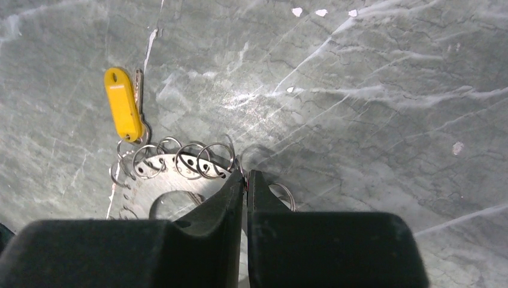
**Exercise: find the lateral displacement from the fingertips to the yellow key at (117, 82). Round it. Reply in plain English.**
The sideways correction needed to align the end effector with the yellow key is 3 in left.

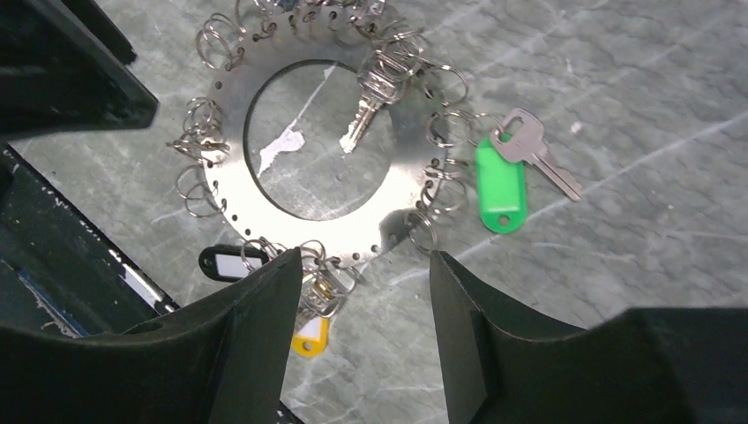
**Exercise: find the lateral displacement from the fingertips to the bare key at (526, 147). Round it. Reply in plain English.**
The sideways correction needed to align the end effector with the bare key at (526, 147) is 3 in right.

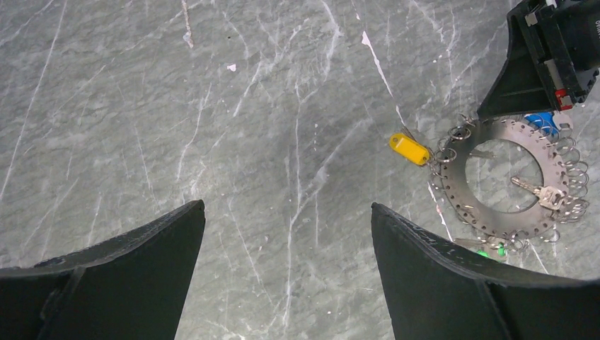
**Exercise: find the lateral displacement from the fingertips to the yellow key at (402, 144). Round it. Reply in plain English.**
The sideways correction needed to align the end effector with the yellow key at (402, 144) is 5 in right.

